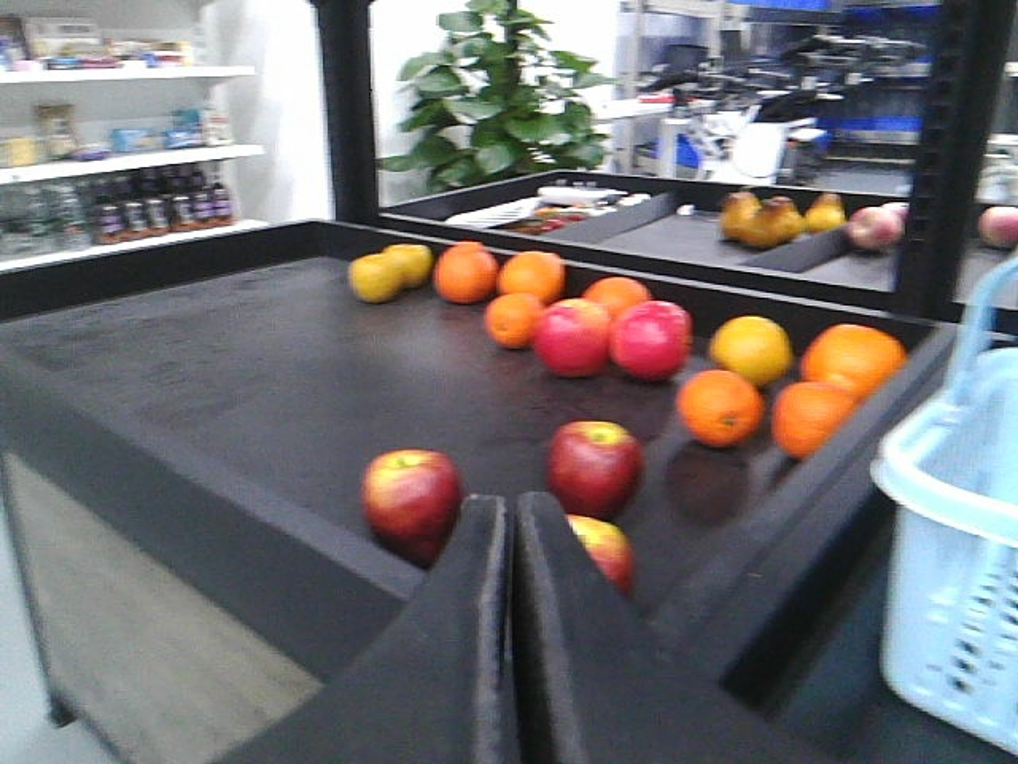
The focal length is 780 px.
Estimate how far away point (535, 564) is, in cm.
9.5
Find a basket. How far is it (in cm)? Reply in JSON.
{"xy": [945, 462], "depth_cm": 47.2}
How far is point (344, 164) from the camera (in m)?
1.519
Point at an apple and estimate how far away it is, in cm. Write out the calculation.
Pixel: (595, 460)
Endpoints: (547, 469), (643, 469)
Apparent size = 643 - 547 = 96 px
Physical size ≈ 7.3 cm
Depth = focal length * physical size / apparent size = 780 * 7.3 / 96 = 59.3 cm
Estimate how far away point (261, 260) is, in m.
1.480
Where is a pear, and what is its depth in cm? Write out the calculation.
Pixel: (740, 206)
Endpoints: (722, 233), (749, 191)
Apparent size = sqrt((749 - 722)^2 + (233 - 191)^2) = 50 px
Physical size ≈ 9.8 cm
Depth = focal length * physical size / apparent size = 780 * 9.8 / 50 = 152.9 cm
